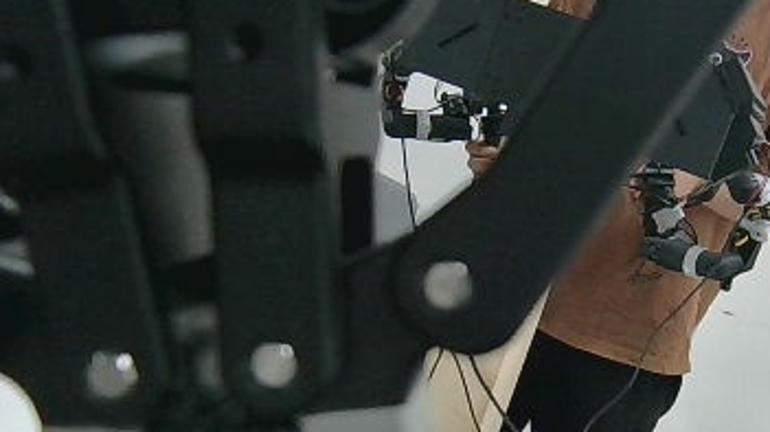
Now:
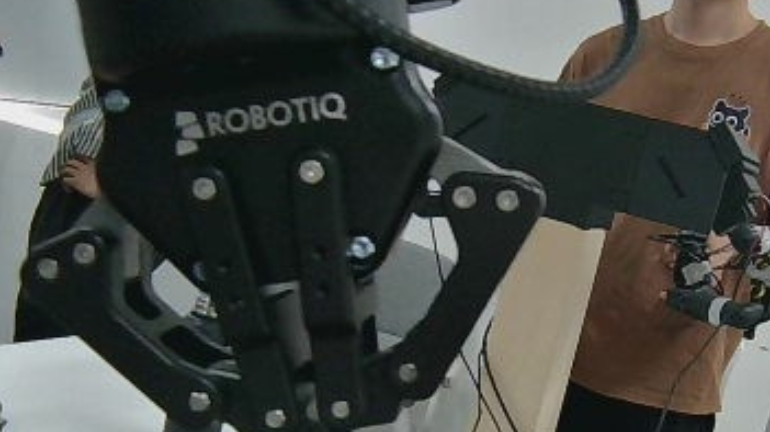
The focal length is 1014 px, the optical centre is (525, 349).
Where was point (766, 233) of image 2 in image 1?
[768, 184]
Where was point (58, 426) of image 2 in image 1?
out of view
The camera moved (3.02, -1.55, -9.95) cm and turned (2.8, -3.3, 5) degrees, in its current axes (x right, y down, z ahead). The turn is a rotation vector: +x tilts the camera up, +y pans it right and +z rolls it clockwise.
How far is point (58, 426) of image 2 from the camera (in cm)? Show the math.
Same point in image 1: out of view, so can't triangulate
Estimated depth ≈ 128.4 cm
